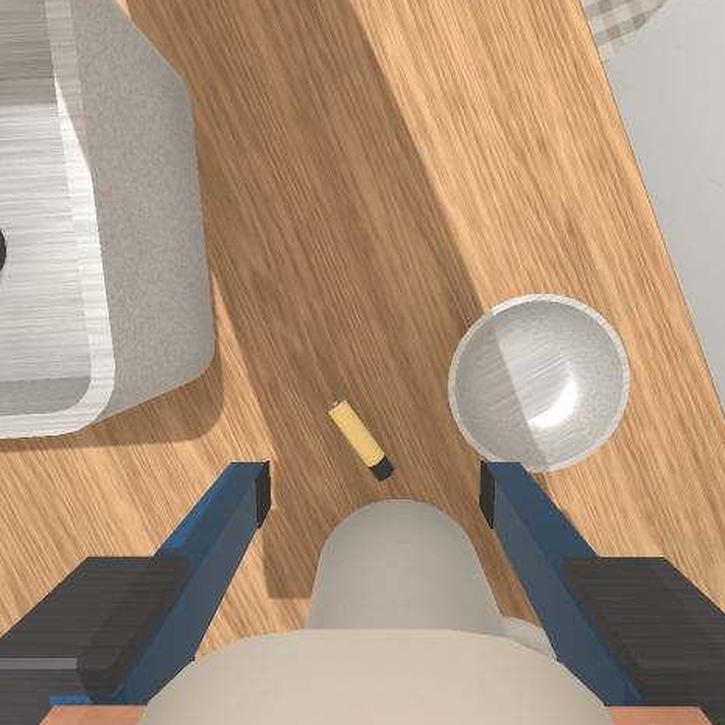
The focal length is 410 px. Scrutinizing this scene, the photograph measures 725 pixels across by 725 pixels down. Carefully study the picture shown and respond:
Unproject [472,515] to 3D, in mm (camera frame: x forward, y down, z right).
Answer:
(217, 80, 58)

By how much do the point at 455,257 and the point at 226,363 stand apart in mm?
126

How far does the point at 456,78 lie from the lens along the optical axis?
185 millimetres

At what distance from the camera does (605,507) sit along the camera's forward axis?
0.702 feet

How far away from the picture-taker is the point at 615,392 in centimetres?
18.5

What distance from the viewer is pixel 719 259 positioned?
56.3 centimetres

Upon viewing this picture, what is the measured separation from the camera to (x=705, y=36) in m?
0.449

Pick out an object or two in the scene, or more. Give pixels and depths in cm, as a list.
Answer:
- bowl [539,381]: 20.1 cm
- battery [361,439]: 20.2 cm
- bin [28,196]: 19.7 cm

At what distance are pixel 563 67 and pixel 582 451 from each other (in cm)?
17.9

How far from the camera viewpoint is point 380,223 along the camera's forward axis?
19.6cm

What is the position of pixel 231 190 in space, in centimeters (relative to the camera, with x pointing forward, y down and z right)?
(19.6, -8.3, -6.3)

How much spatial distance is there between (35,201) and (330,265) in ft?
0.472

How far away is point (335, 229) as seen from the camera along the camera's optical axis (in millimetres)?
198

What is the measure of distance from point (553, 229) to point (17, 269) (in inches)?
10.28

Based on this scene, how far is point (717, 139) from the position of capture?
489 mm
